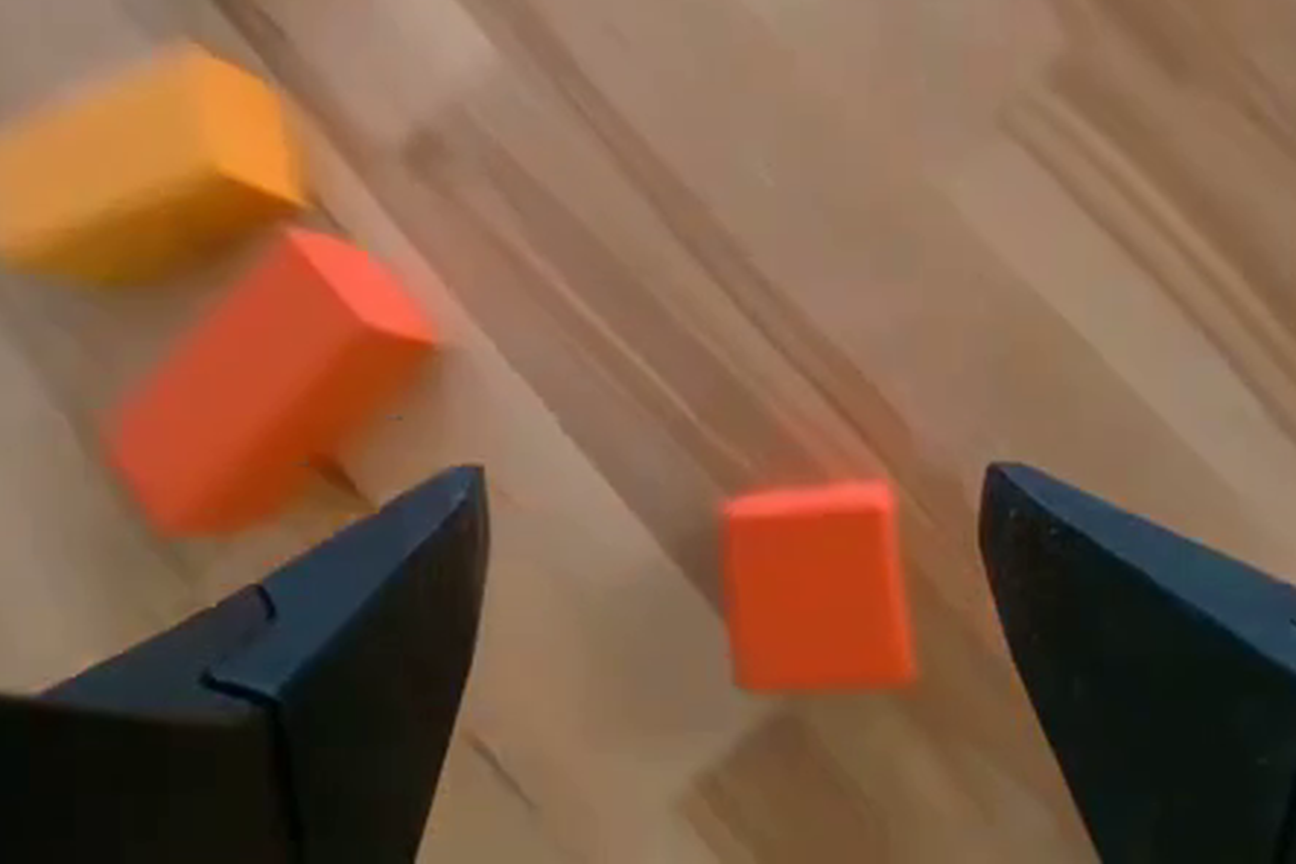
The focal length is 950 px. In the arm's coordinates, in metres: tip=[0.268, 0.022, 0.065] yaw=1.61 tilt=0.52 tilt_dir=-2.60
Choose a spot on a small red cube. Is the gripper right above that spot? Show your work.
Small red cube: at (815, 585)
Spot straight below the gripper: (817, 472)
Gap right in the image ≈ 0.001 m
Gap up in the image ≈ -0.019 m
Image right, in the arm's axes = (cos(yaw), sin(yaw)) = (cos(1.61), sin(1.61)) = (-0.039, 0.999)
Image up, in the arm's axes = (-sin(yaw), cos(yaw)) = (-0.999, -0.039)
Move = gap right × image right + gap up × image up = 0.001 × (-0.039, 0.999) + (-0.019) × (-0.999, -0.039) = (0.019, 0.002) m
Goal = tip + move = (0.268, 0.022) + (0.019, 0.002) = (0.287, 0.024) m
Length of the move = √(0.019² + 0.002²) = 0.019 m
Lined up (within 0.02 m)? 0.019 < 0.02, so yes
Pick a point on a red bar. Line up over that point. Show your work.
Red bar: at (264, 378)
Spot straight below the gripper: (817, 472)
Gap right in the image ≈ -0.100 m
Gap up in the image ≈ 0.017 m
Image right, in the arm's axes = (cos(yaw), sin(yaw)) = (cos(1.61), sin(1.61)) = (-0.039, 0.999)
Image up, in the arm's axes = (-sin(yaw), cos(yaw)) = (-0.999, -0.039)
Move = gap right × image right + gap up × image up = -0.100 × (-0.039, 0.999) + 0.017 × (-0.999, -0.039) = (-0.013, -0.101) m
Goal = tip + move = (0.268, 0.022) + (-0.013, -0.101) = (0.255, -0.079) m
Length of the move = √((-0.013)² + (-0.101)²) = 0.102 m
Lined up already (within 0.02 m)? 0.102 ≥ 0.02, so no
